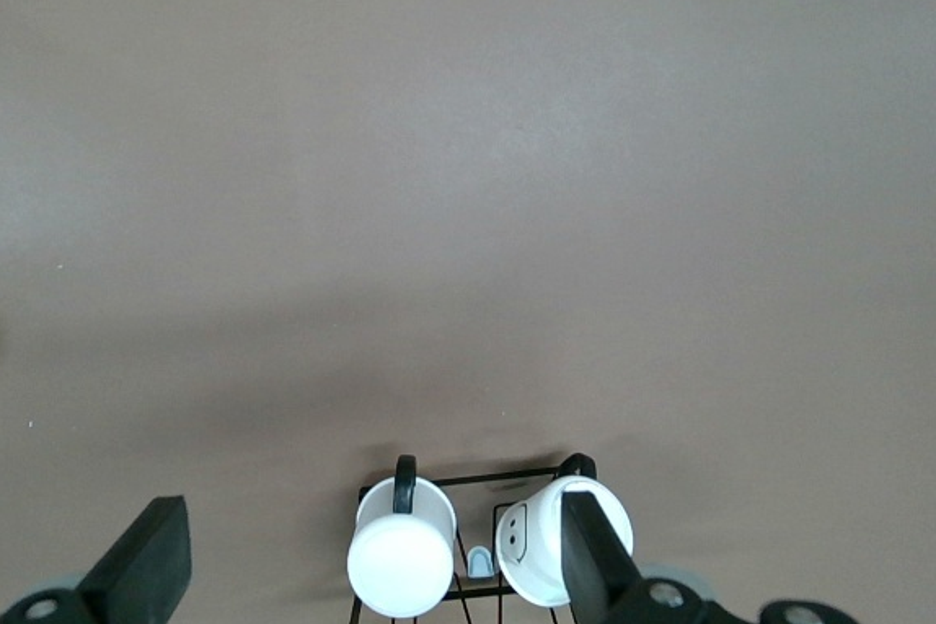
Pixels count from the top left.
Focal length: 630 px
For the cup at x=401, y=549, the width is 8.3 centimetres.
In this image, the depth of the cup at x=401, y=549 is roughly 51.2 centimetres.
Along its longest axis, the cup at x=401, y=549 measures 11.7 centimetres.
